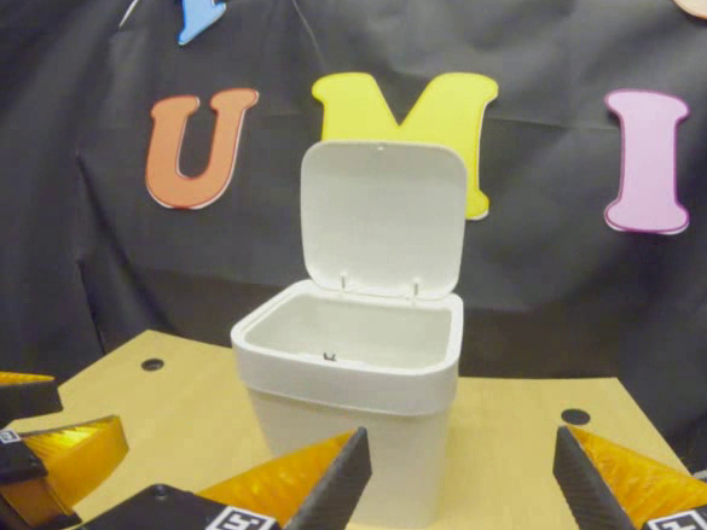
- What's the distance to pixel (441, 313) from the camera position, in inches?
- 16.6 inches
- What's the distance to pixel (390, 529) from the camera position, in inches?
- 14.3 inches
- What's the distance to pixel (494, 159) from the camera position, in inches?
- 24.1 inches
